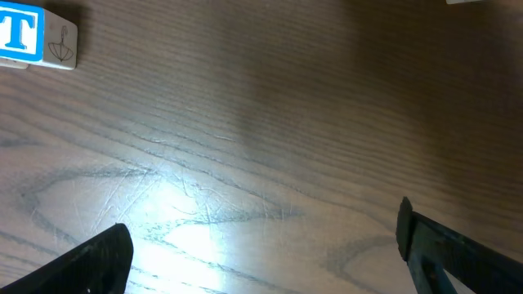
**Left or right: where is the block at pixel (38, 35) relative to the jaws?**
Left.

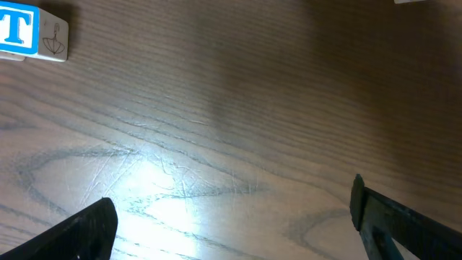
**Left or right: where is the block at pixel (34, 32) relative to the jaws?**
Left.

